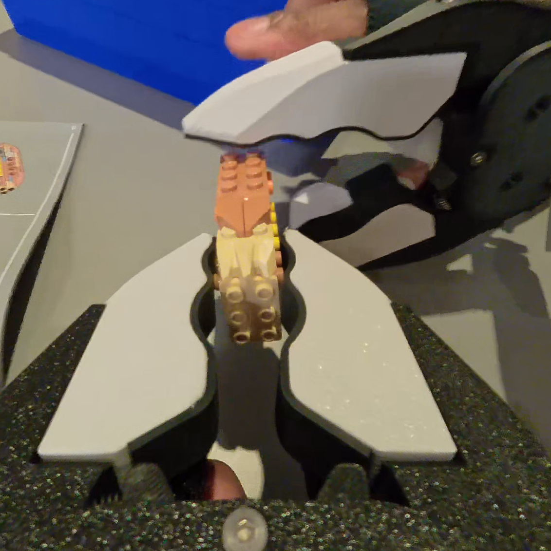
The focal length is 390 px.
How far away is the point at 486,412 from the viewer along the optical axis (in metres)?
0.073

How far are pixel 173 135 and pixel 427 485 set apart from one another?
10.42 inches

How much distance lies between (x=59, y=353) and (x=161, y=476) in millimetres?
37

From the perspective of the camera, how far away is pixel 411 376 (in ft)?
0.256

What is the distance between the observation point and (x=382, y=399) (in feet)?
0.240

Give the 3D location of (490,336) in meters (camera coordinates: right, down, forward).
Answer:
(0.109, 0.031, 0.210)

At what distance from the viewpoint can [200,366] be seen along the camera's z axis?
7.7 cm

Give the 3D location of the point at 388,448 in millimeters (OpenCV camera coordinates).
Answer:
(18, 28, 65)

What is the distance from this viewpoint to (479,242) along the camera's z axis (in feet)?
0.815

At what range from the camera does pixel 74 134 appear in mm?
254

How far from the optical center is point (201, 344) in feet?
0.270

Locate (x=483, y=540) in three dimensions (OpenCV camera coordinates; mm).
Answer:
(27, 35, 55)

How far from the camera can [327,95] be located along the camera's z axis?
125 millimetres

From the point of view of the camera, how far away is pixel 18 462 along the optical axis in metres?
0.060
